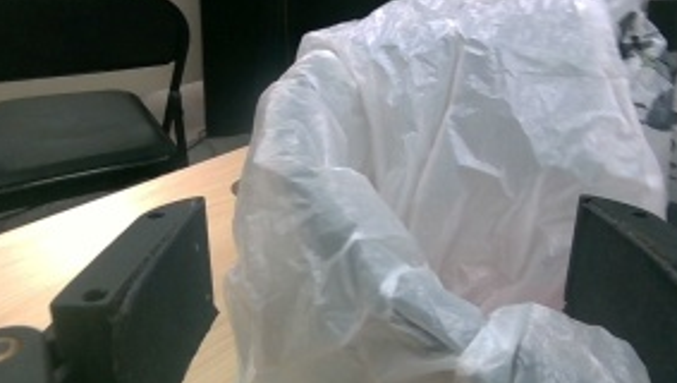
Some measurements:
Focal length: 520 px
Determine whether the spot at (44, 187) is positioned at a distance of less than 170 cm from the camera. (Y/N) Y.
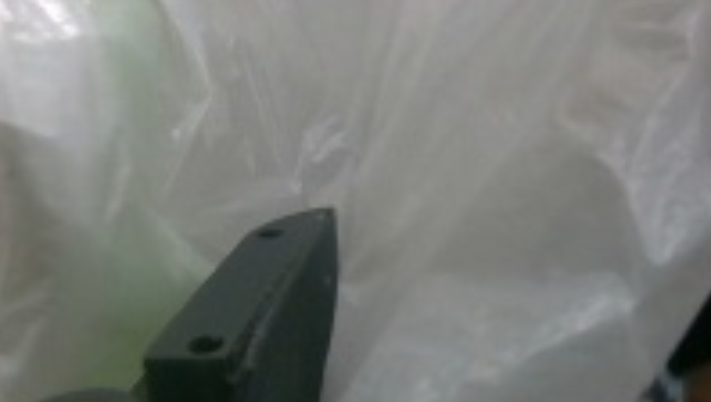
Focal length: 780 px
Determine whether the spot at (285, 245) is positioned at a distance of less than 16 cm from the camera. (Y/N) Y.
